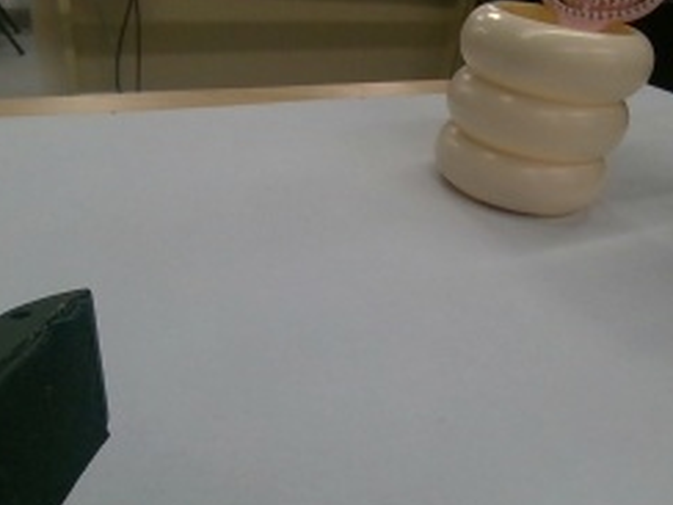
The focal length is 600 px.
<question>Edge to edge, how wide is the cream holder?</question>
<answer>0.097 m</answer>
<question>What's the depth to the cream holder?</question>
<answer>0.300 m</answer>
